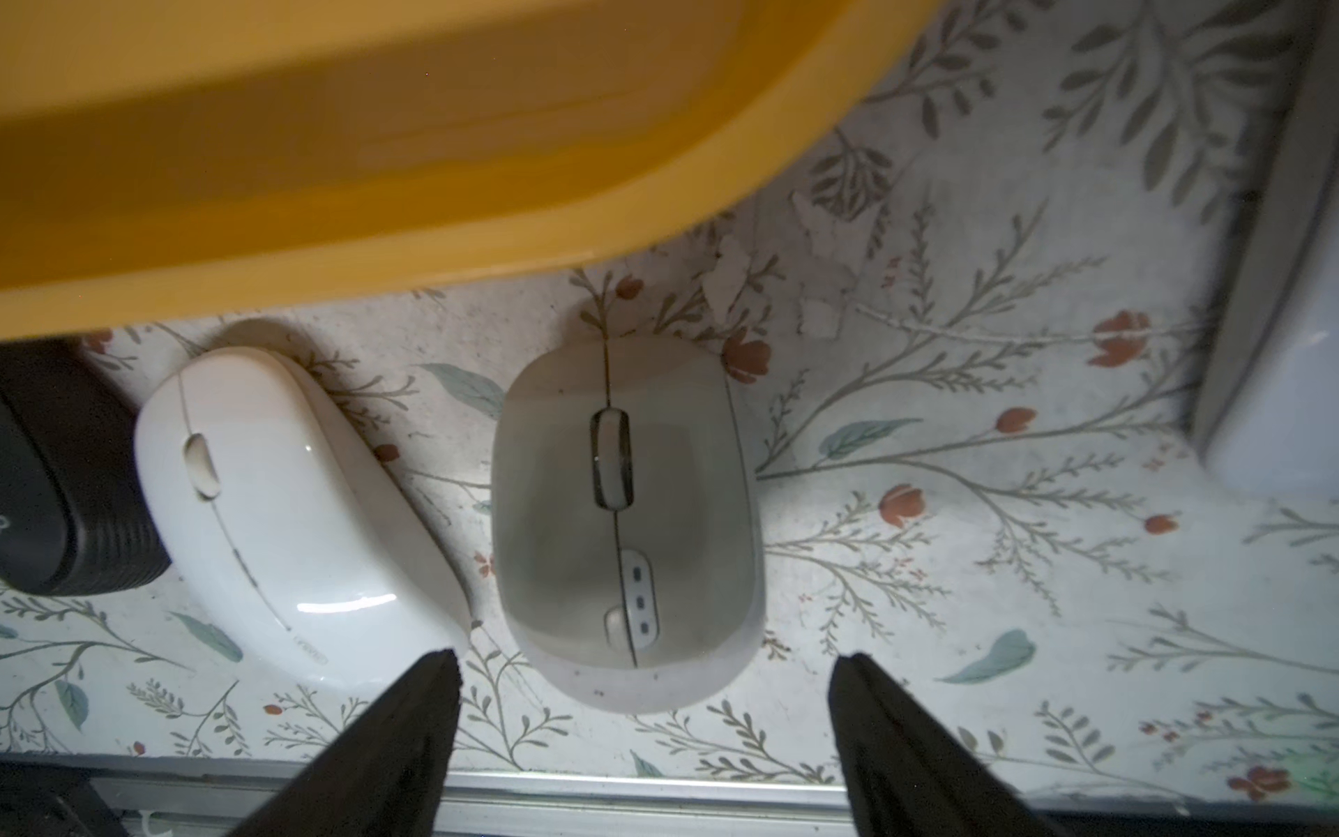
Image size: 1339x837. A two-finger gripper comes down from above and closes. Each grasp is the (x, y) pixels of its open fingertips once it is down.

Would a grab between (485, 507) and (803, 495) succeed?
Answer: Yes

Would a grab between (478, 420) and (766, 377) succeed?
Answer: Yes

